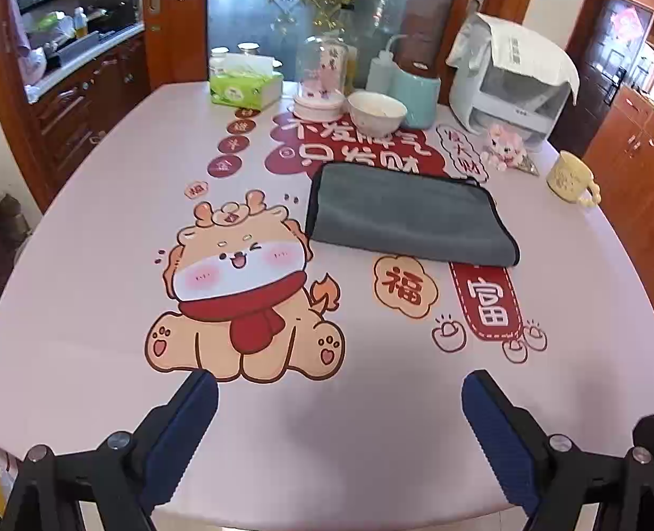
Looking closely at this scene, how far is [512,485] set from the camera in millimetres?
63

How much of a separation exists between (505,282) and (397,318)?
18.0 cm

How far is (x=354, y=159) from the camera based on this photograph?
537 millimetres

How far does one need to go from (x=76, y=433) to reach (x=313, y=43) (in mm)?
684

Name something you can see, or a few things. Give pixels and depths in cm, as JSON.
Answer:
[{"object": "table", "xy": [88, 222], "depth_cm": 39.4}, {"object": "grey towel", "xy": [408, 217], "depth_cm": 44.1}]

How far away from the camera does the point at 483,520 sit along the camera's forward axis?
75.9 cm

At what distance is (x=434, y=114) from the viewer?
2.065 ft

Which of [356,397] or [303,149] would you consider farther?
[303,149]

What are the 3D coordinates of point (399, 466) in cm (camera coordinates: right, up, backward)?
(6.6, -18.4, -25.5)

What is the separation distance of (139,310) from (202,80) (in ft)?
2.293

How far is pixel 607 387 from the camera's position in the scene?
1.029 feet

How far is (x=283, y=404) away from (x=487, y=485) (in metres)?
0.223

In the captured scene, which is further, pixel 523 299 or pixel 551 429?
pixel 523 299

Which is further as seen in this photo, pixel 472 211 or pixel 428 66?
pixel 428 66

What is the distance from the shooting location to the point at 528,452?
0.061 metres

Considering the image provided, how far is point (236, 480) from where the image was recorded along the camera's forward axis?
233 millimetres

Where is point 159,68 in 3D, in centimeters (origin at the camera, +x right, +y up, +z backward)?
(-47.3, 56.0, -71.2)

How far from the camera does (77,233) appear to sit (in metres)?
0.379
